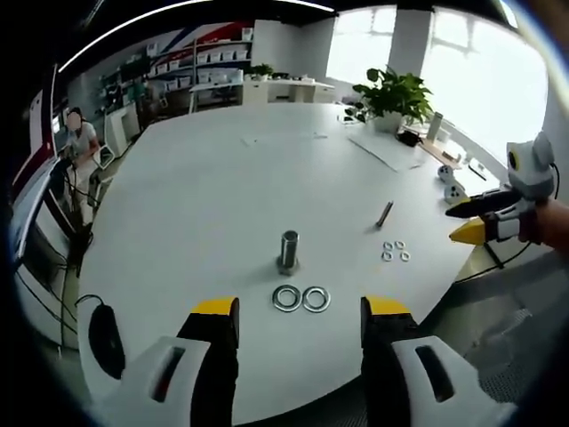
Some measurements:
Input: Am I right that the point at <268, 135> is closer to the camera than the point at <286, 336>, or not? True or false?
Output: false
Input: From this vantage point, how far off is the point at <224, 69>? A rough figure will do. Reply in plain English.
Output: Somewhere near 3.62 meters.
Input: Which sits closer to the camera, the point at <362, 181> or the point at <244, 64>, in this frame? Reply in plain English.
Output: the point at <362, 181>
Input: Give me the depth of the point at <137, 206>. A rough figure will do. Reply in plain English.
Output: The camera is 0.30 meters from the point at <137, 206>.
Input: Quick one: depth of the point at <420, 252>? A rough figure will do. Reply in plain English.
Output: The camera is 0.29 meters from the point at <420, 252>.
